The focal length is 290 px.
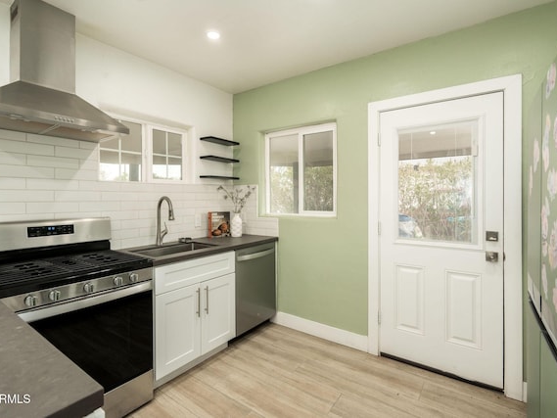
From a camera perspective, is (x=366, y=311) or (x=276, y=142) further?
(x=276, y=142)

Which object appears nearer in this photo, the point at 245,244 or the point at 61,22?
the point at 61,22

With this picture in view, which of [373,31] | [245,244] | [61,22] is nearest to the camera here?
[61,22]

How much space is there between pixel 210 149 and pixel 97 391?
9.44 feet

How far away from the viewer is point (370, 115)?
8.37ft

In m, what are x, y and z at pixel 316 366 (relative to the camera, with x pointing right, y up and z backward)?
(0.30, -1.26, -2.36)

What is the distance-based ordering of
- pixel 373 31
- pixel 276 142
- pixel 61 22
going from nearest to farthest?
1. pixel 61 22
2. pixel 373 31
3. pixel 276 142

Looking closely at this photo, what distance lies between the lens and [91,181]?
2217 millimetres

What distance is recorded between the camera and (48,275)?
57.5 inches

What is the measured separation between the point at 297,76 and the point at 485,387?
3.04 metres

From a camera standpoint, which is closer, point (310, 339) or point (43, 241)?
point (43, 241)

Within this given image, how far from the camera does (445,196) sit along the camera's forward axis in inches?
89.4

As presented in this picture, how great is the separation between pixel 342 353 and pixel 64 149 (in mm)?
2725

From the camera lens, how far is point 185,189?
2.93 metres

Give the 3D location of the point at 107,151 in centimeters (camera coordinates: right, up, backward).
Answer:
(-142, 48, -240)

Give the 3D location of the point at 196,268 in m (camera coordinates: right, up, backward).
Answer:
(-0.65, -0.47, -2.29)

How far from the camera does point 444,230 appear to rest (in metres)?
2.28

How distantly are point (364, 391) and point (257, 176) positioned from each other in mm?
2215

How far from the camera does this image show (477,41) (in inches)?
83.7

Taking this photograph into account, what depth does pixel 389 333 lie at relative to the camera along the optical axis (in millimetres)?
2497

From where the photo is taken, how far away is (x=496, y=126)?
6.75 ft

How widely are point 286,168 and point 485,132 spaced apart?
1790mm

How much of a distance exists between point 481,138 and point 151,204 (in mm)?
2666
